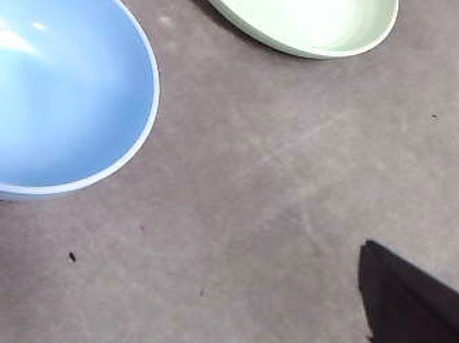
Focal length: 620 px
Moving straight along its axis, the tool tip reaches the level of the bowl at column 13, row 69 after 228 mm.
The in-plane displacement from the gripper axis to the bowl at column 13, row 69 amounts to 91 mm left and 28 mm down.
